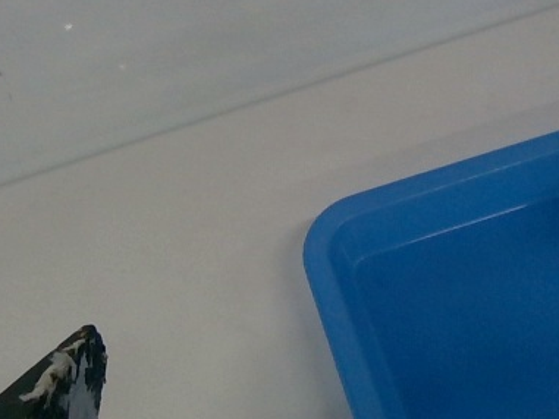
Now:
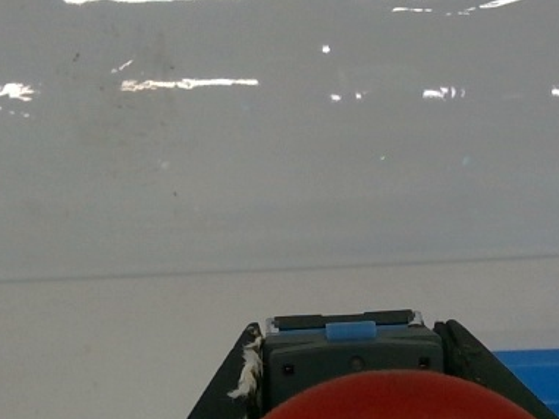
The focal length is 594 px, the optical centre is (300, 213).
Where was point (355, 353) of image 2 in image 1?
moved
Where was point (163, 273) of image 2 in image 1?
[28, 173]
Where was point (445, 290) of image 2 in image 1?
[368, 103]
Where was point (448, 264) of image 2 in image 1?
[366, 69]
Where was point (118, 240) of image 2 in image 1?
out of view
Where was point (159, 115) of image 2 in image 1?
out of view
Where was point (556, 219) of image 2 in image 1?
out of view
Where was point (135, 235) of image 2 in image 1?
out of view
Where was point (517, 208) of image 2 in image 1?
out of view
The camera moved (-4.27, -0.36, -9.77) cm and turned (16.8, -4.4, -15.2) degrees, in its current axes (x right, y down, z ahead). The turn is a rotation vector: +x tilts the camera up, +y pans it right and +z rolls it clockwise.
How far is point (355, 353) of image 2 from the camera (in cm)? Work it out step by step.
In image 1: it moved, so can't triangulate
Depth ≈ 9.3 cm
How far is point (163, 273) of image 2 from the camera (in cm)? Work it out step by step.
In image 1: (28, 173)
Lens distortion: small
Without the rotation = (28, 173) rotated by (-16.8, 4.4, 15.2) degrees = (76, 283)
Parallax in x = 76 - 163 = -87 px
Pixels from centre = 76 - 300 = -224 px
Depth = (focal length * move right - pixels from centre * move ahead) / parallax = (594 * (-4.27) - (-224) * (-9.77)) / (-87) = (-2536.38 - 2188.48) / (-87) = -4724.86 / (-87) = 54.3 cm
